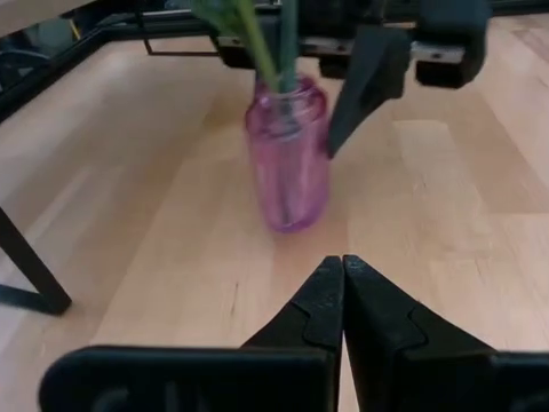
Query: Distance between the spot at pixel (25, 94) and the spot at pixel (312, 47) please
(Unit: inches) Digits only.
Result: 15.9
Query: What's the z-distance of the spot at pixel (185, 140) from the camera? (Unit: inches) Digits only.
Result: 14.2
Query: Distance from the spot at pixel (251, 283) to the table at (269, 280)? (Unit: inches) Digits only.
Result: 0.4
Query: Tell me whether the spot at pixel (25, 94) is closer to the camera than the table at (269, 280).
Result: nope
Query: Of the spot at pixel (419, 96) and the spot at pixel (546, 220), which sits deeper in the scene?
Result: spot at pixel (419, 96)
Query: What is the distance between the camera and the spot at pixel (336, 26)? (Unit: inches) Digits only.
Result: 9.5
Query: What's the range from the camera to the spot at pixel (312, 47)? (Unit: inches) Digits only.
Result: 9.9
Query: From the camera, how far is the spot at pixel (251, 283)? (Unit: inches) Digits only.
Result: 8.8
